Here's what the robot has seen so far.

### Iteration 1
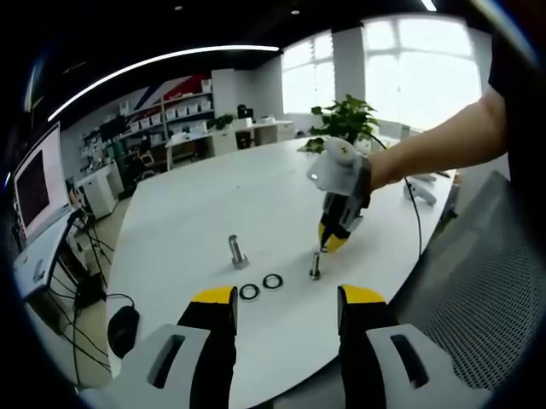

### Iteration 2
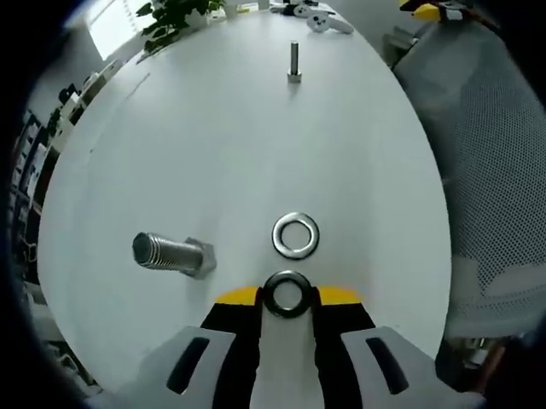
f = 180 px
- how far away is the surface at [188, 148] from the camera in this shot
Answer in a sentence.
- The camera is 0.169 m from the surface at [188, 148].
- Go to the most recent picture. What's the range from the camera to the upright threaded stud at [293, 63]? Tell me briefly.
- Looks like 0.173 m.
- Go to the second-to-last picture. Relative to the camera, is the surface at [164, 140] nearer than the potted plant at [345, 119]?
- No.
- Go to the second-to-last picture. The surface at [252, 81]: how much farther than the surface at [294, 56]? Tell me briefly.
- by 1.574 m
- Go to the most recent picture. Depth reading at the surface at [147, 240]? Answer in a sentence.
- It's roughly 0.071 m from the lens.
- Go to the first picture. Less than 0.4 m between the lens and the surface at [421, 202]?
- No.
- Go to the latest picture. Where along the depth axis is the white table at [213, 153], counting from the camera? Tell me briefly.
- Approximately 0.164 m.
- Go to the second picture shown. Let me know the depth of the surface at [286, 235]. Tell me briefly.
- Depth: 0.138 m.
